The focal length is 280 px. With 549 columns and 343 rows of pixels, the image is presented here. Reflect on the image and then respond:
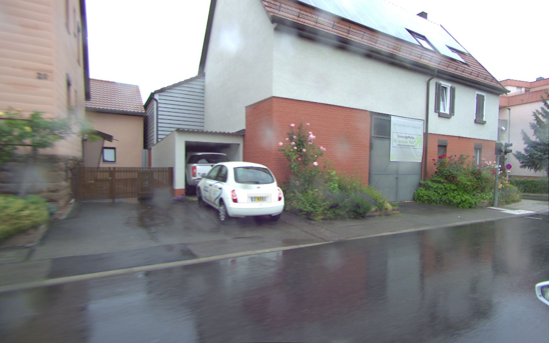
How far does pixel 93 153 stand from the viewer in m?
12.4

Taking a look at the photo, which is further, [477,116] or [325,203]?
[477,116]

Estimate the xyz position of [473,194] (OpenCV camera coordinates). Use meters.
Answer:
(9.47, 0.98, 13.56)

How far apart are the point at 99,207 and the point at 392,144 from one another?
1158 centimetres

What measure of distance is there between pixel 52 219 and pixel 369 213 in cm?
860

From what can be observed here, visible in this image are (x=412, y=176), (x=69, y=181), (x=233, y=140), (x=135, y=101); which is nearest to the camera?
(x=69, y=181)

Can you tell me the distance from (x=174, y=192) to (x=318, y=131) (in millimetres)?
5790

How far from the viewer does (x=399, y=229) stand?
745 cm

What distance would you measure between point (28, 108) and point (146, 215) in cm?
496

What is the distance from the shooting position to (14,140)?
5281 mm

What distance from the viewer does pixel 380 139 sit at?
1229 centimetres

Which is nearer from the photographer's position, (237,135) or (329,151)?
(329,151)

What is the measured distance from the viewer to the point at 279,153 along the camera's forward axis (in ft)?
32.0

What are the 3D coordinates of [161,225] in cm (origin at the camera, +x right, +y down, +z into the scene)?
(-427, 183, 1042)

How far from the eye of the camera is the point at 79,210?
7.56 m

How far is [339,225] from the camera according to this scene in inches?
311

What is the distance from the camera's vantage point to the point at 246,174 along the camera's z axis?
7.29 metres

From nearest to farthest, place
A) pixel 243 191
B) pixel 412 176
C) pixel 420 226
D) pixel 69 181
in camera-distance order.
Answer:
pixel 243 191, pixel 420 226, pixel 69 181, pixel 412 176

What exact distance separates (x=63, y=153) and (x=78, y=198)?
204cm

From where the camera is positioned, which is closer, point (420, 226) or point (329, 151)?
point (420, 226)

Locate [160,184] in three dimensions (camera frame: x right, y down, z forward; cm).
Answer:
(-431, 40, 1043)

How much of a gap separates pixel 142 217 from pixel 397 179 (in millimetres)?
10950

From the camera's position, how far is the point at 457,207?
1258cm
